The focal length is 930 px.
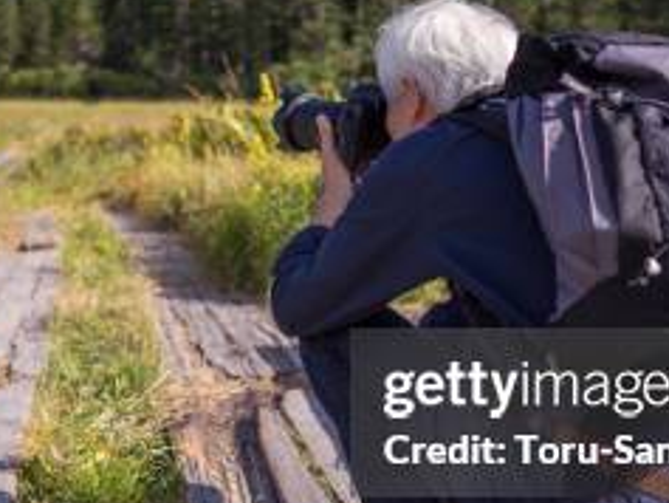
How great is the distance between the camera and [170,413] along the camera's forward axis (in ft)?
10.2

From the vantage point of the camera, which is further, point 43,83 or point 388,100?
point 43,83

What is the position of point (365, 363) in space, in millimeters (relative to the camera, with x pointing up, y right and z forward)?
(-202, 50, 1733)

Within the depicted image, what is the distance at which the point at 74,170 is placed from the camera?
1266 centimetres

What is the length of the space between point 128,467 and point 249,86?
46.7m

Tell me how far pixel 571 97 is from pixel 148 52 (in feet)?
202

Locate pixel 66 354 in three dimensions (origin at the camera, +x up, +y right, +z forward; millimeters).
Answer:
(-426, -1109, 3731)

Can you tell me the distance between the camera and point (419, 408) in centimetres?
169

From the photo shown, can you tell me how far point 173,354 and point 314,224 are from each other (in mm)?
2291

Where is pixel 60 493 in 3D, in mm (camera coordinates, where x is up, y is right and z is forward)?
(-656, -746, 2464)

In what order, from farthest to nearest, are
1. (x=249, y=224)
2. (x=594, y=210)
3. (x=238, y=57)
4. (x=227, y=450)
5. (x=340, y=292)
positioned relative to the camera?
(x=238, y=57), (x=249, y=224), (x=227, y=450), (x=340, y=292), (x=594, y=210)

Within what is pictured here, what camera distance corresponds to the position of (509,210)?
143 centimetres

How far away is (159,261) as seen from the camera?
6.27m

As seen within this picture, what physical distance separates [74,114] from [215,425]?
2252 cm

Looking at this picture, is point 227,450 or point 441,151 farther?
point 227,450

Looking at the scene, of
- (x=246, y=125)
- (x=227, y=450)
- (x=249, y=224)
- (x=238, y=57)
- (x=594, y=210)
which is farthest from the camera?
(x=238, y=57)

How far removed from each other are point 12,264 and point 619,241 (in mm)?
5062

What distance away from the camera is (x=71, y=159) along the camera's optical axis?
537 inches

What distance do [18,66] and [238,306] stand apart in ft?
195

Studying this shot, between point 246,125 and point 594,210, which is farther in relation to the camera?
point 246,125

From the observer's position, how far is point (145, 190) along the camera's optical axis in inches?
347

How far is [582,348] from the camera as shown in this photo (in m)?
1.46

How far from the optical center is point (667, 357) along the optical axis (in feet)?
4.68
